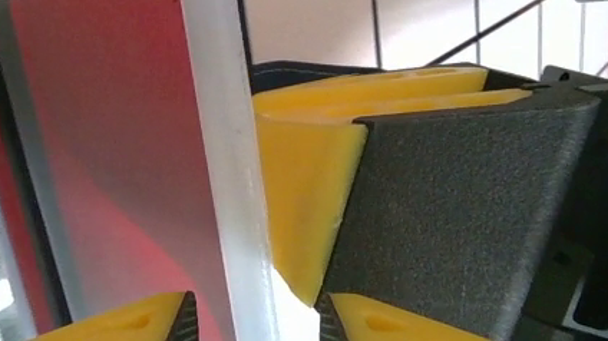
What's the straight-line gap from fingertip to the red credit card at (x=68, y=158)? A rough figure will do. Write numbers in words.
Five centimetres.
